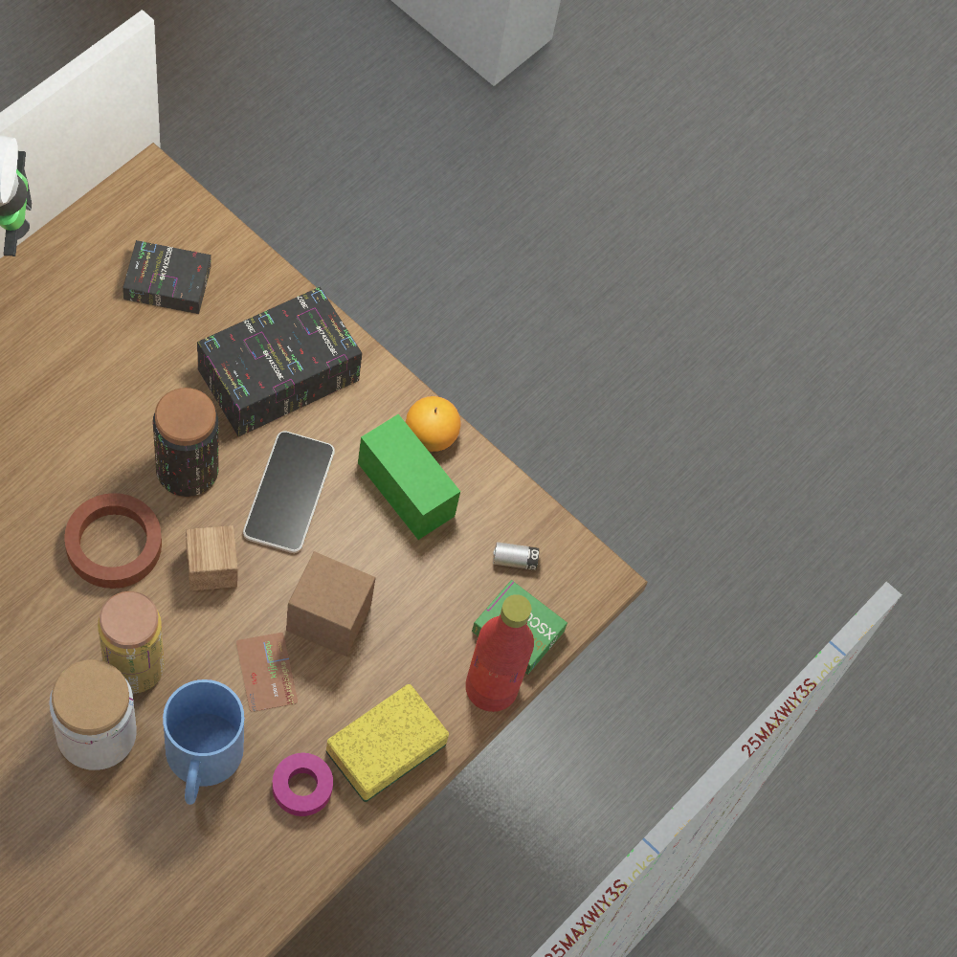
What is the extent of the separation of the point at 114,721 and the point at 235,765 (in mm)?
163

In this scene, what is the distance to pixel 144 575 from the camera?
94.21 inches

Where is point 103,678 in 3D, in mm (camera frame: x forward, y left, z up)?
(2212, 390, -209)

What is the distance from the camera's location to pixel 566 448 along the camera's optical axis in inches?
135.33

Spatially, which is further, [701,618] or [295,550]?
[701,618]

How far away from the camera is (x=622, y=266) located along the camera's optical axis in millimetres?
3601

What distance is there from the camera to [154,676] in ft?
7.595

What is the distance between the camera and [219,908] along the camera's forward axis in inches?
88.36

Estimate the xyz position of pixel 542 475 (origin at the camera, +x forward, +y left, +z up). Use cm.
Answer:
(341.2, -10.2, 0.5)

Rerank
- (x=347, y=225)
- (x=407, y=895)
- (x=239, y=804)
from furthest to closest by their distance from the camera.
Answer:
(x=347, y=225) → (x=407, y=895) → (x=239, y=804)

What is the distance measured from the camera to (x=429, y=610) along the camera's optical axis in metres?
2.419

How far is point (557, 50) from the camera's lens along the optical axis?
12.420ft

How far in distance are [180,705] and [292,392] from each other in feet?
1.326

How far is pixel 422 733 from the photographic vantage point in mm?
2314

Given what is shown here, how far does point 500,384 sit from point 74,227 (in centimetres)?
104.3

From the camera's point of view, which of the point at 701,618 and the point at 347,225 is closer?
the point at 701,618

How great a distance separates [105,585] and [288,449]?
10.54 inches
